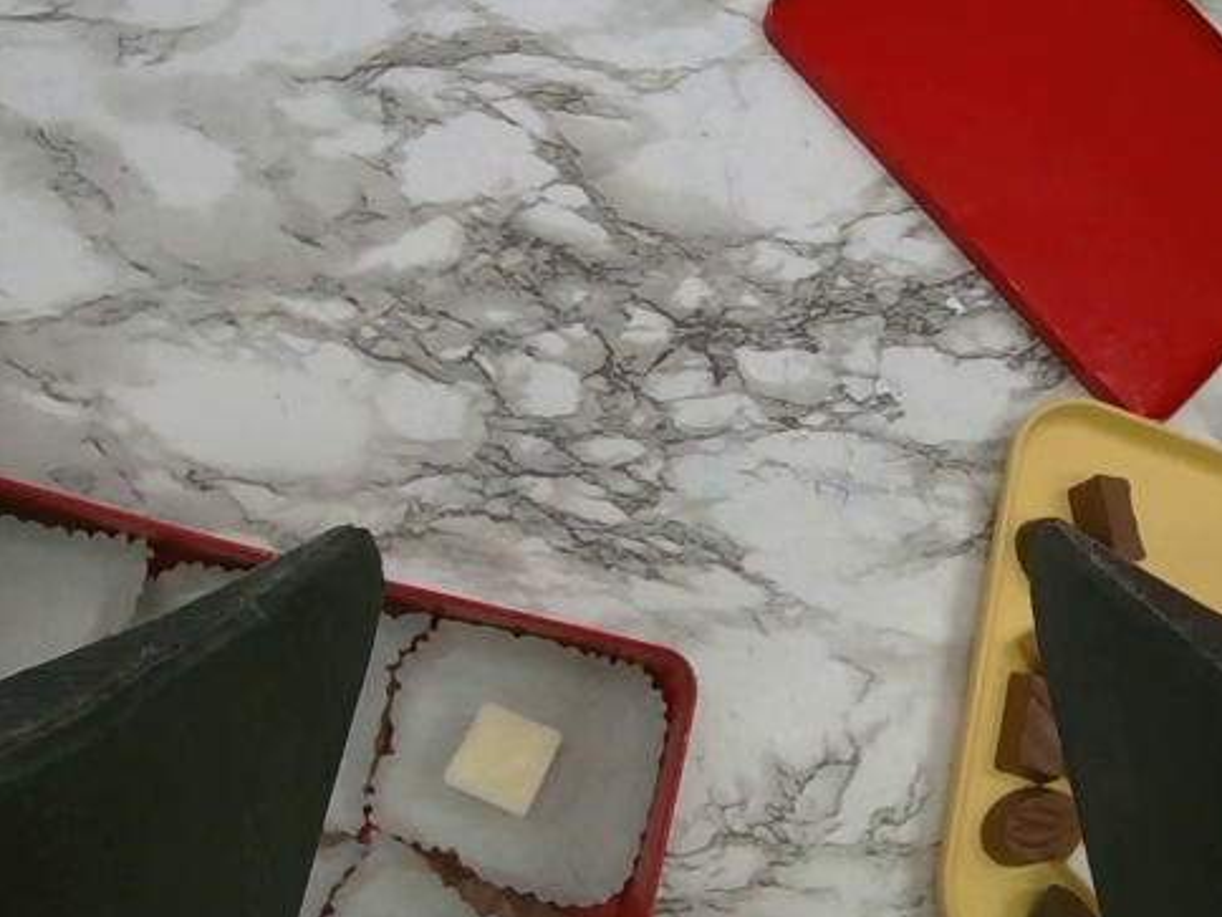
**How much is the width of the cream square in metres? Use a full sentence.**
The physical width of the cream square comes out to 0.027m.

**What's the range from the camera to the cream square in metres? Use a full sentence.**
The camera sees the cream square at a depth of 0.331m.

**What is the distance between the camera and the tray @ <1104, 157> in metres? Use a full sentence.**
From where the picture was taken, the tray @ <1104, 157> is about 0.501m away.

